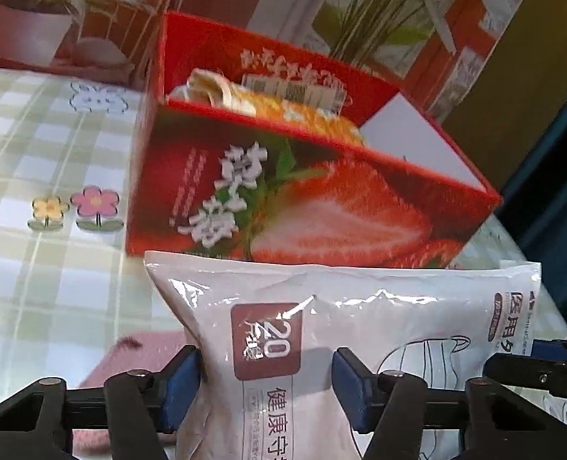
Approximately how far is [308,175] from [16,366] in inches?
8.48

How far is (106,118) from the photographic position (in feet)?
1.29

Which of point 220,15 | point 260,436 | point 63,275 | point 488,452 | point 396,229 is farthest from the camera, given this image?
point 220,15

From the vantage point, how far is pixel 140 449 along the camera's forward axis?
0.06 m

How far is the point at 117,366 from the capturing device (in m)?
0.20

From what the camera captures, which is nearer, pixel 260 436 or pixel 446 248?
pixel 260 436

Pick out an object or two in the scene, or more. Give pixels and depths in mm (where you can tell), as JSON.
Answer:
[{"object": "strawberry box", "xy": [299, 198], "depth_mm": 272}, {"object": "mask pack", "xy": [359, 326]}]

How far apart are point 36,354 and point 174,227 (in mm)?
124

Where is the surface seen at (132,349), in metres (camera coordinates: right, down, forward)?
(-0.084, 0.066, 0.207)

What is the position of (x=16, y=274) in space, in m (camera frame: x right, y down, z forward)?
(-0.176, 0.027, 0.223)

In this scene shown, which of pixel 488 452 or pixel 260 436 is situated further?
pixel 260 436

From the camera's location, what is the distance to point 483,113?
0.68m

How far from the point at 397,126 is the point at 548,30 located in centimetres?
45.4

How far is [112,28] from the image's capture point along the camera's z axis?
1.584 ft

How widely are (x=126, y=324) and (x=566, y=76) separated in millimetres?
869

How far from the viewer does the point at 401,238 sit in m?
0.33

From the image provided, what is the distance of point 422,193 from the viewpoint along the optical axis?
29.4cm

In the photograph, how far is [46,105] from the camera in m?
0.37
